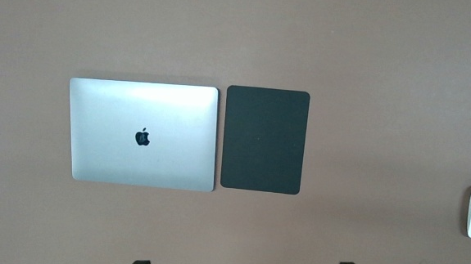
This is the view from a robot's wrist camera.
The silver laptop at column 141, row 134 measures 8.2 inches across.
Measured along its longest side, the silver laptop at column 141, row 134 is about 12.0 inches.
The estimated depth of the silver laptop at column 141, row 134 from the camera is 25.3 inches.
